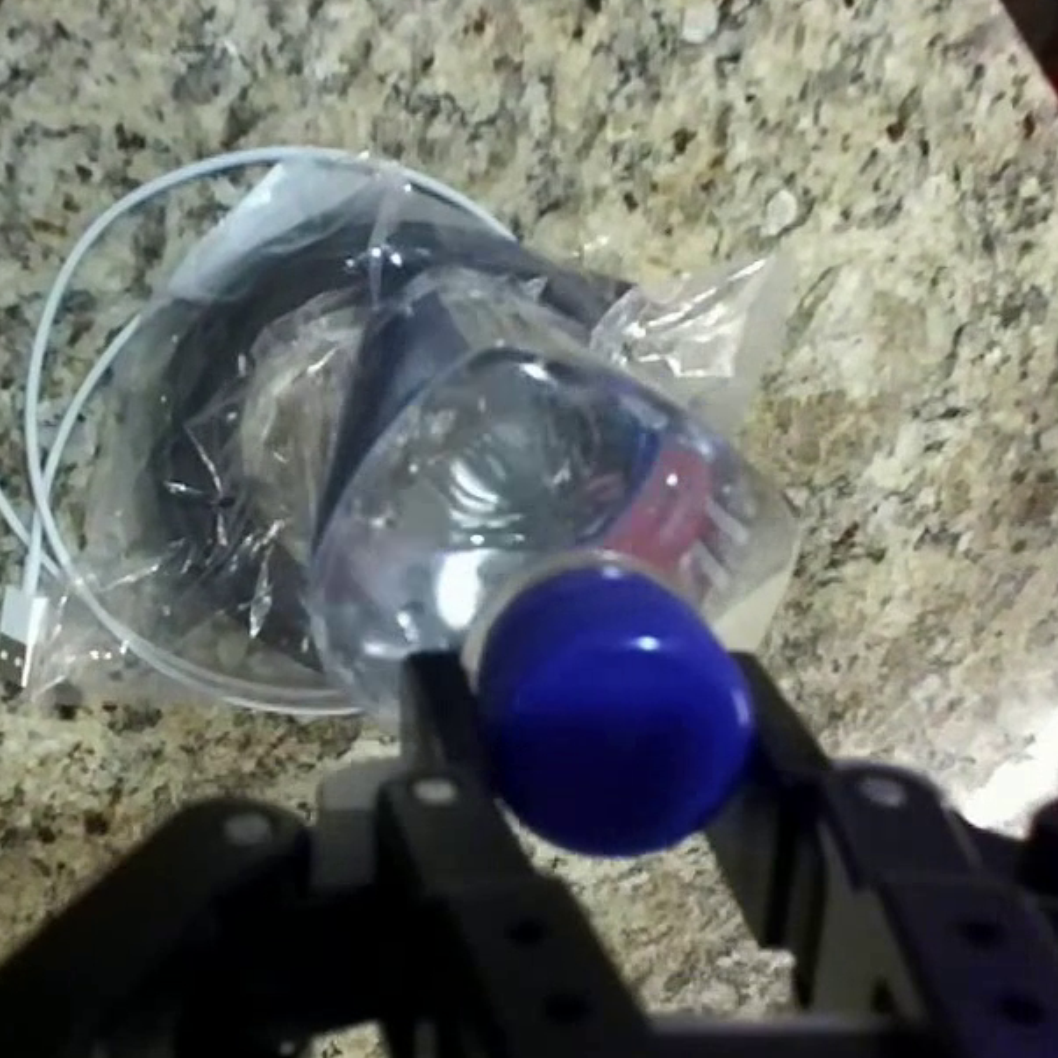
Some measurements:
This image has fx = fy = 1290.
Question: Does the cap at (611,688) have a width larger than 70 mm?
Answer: No.

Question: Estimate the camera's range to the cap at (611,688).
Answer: 14.4 cm.

